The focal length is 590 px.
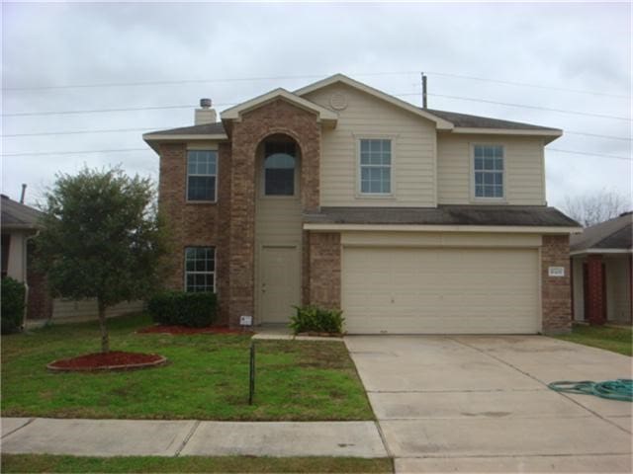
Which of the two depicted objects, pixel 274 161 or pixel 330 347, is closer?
pixel 330 347

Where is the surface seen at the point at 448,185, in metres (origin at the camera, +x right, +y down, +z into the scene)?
(4.18, -1.64, 18.53)

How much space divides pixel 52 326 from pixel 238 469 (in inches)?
576

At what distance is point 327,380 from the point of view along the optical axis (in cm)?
926

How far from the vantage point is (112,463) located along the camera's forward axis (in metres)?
5.63

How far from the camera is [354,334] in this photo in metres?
16.0

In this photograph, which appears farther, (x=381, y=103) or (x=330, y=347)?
(x=381, y=103)

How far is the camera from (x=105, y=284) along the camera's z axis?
34.0ft

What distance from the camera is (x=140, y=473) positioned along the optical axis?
5.40m

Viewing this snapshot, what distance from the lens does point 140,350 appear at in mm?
12281

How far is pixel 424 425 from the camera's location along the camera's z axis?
704 cm

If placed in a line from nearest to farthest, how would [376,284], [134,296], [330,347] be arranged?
[134,296] → [330,347] → [376,284]

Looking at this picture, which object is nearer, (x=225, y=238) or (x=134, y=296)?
(x=134, y=296)

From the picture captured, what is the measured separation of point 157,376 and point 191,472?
13.7ft

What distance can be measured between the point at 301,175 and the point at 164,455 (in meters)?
12.9

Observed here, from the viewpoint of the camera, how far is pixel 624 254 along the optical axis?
19.8m

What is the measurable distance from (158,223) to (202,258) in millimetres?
8097

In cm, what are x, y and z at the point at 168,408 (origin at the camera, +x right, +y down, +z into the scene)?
(-191, 221, 755)

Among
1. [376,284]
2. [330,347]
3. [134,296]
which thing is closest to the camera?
[134,296]

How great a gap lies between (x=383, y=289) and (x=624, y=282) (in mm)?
9928

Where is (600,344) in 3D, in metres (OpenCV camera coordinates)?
(6.96, 2.63, 14.34)

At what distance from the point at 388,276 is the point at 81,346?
8.06m

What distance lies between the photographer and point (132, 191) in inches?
419
